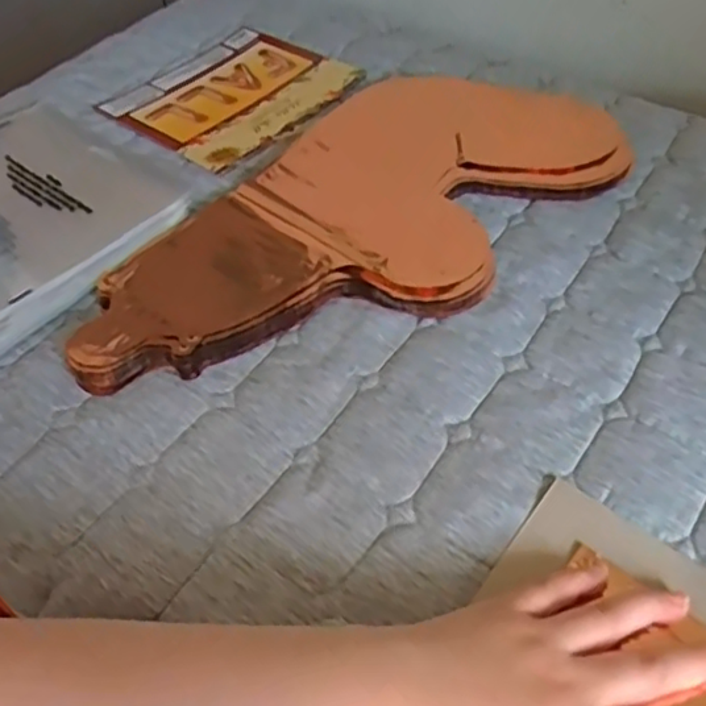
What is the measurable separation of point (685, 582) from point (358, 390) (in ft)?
0.673

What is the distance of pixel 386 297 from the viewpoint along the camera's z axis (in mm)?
503

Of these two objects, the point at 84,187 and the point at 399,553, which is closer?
the point at 399,553

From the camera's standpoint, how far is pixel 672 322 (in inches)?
19.10

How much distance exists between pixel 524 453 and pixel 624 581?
0.085 m

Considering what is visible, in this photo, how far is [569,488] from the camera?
1.327ft

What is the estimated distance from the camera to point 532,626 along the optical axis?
13.16 inches

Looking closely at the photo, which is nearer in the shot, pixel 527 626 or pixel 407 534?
pixel 527 626

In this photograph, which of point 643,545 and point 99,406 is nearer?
point 643,545

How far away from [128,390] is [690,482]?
0.330m

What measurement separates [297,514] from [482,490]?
3.99 inches

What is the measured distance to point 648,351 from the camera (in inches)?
18.48

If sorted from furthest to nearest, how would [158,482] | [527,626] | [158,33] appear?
1. [158,33]
2. [158,482]
3. [527,626]

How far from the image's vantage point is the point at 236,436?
1.413 ft

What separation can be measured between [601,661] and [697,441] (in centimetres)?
15.4

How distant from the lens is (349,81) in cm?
69.5

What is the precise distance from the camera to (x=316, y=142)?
63.2 cm

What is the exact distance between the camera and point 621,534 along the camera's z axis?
0.389 metres

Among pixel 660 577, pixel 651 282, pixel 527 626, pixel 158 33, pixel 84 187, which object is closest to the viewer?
pixel 527 626

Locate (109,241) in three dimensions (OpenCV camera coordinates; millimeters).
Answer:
(-174, -79, 532)

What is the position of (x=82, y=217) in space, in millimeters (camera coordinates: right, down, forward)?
(-200, -100, 550)

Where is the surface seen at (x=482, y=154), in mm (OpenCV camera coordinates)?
(104, -159, 597)

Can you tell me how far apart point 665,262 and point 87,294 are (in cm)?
40.1
